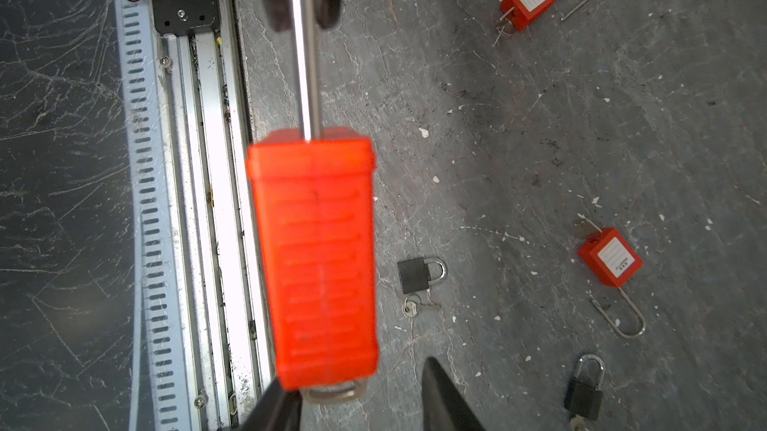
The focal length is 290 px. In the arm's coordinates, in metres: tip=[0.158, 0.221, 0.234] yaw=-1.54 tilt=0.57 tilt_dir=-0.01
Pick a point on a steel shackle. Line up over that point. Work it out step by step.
Steel shackle: pixel (304, 56)
Spot straight below the gripper: (355, 274)
Gap right in the image ≈ -0.011 m
Gap up in the image ≈ 0.068 m
Image right, in the arm's axes = (cos(yaw), sin(yaw)) = (cos(-1.54), sin(-1.54)) = (0.031, -1.000)
Image up, in the arm's axes = (-sin(yaw), cos(yaw)) = (1.000, 0.031)
Move = gap right × image right + gap up × image up = -0.011 × (0.031, -1.000) + 0.068 × (1.000, 0.031) = (0.068, 0.013) m
New position = tip + move = (0.158, 0.221) + (0.068, 0.013) = (0.226, 0.234) m
Distance to move = √(0.068² + 0.013²) = 0.069 m
Already lined up (within 0.02 m)? 0.069 ≥ 0.02, so no
